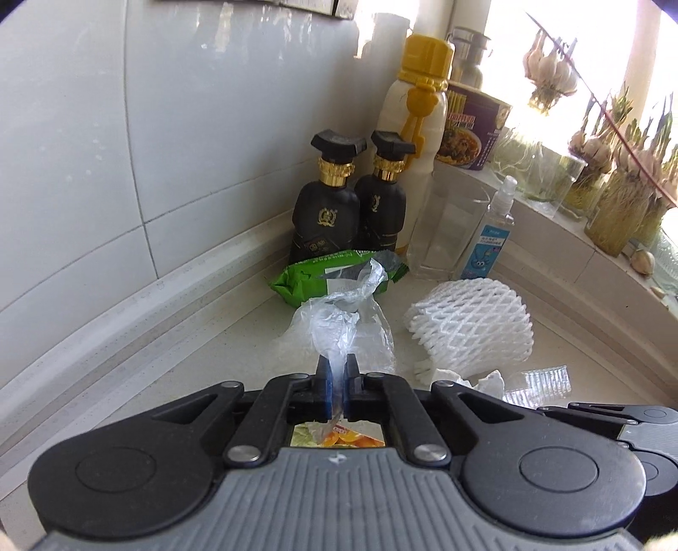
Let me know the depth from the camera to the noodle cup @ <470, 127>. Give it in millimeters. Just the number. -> 310
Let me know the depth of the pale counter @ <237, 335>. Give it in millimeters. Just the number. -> 261
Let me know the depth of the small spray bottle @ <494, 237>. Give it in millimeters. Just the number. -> 307
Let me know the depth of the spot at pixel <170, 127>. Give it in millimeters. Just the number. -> 155
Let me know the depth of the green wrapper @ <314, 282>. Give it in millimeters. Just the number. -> 246
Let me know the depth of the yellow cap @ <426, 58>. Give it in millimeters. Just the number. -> 221
